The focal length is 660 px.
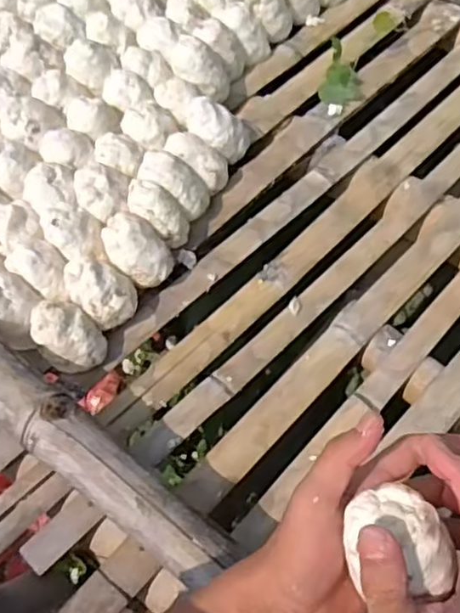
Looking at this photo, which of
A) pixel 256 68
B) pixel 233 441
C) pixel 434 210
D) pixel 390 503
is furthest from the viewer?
pixel 256 68

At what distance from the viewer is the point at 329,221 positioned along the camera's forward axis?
0.860 meters

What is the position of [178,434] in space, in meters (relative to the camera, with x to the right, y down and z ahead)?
(-0.052, 0.135, 0.688)

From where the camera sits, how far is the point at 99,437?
605 mm

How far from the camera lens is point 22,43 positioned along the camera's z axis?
89.9 cm

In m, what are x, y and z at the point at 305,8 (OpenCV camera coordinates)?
(0.121, -0.462, 1.052)

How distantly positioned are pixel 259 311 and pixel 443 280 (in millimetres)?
260

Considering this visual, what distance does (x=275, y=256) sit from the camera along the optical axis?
0.826m

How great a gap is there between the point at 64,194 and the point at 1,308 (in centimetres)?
16.2

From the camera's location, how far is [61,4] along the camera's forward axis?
95.7cm

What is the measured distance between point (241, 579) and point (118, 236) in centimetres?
46.1

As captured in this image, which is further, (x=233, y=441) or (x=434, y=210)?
(x=434, y=210)

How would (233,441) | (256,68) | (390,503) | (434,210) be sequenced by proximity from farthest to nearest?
(256,68)
(434,210)
(233,441)
(390,503)

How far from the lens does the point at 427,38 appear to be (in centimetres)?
106.3

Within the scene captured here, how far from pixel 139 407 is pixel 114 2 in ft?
1.943

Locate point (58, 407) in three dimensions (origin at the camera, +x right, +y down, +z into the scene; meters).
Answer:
(-0.156, 0.095, 0.611)

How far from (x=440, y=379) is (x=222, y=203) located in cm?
35.5

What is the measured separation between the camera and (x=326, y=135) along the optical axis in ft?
3.072

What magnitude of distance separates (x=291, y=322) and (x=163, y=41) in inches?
17.16

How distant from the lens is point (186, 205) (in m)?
0.808

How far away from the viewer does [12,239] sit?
76.0 cm

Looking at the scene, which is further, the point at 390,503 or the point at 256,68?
the point at 256,68
